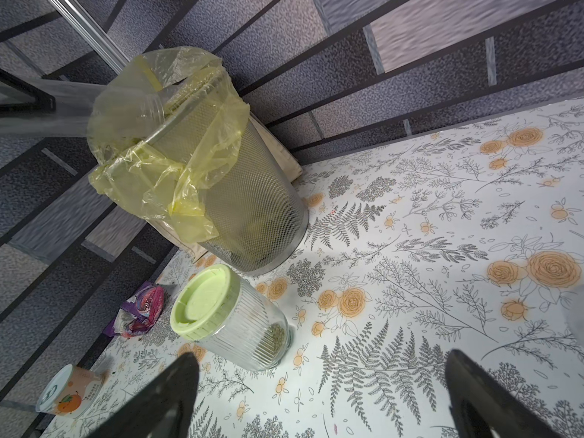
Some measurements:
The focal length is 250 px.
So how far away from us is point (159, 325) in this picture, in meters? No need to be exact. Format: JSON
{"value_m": 0.58}
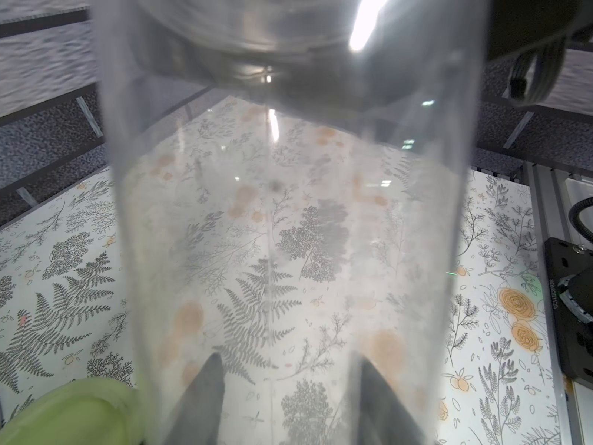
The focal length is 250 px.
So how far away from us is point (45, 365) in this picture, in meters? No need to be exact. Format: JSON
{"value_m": 0.25}
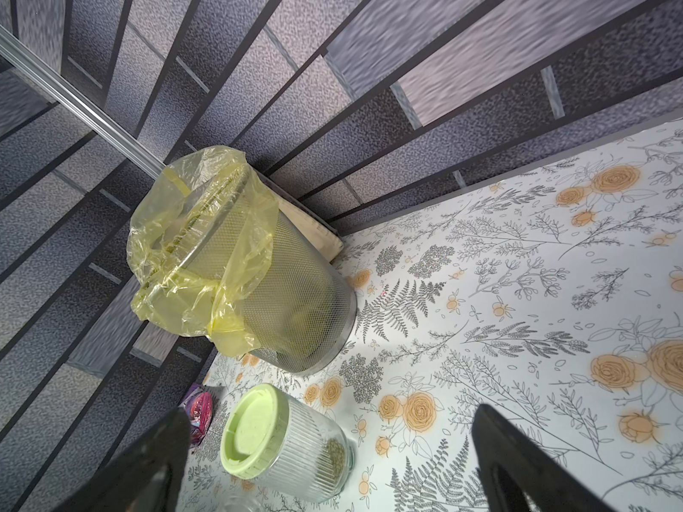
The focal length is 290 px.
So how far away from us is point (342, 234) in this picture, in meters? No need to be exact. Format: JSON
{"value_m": 0.72}
